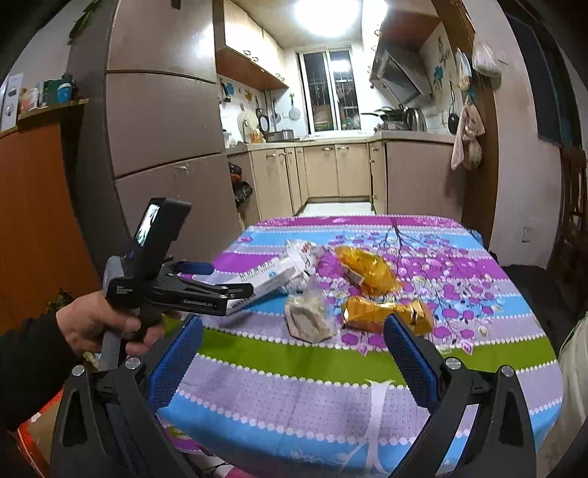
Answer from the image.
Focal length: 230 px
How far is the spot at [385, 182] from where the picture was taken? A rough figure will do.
~47 in.
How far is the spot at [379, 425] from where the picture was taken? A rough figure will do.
~5 in.
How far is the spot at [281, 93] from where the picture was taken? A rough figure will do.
~102 in.
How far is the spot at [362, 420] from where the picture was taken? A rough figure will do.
~6 in.
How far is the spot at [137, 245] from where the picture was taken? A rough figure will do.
~8 in.
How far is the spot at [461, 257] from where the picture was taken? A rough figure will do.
~13 in.
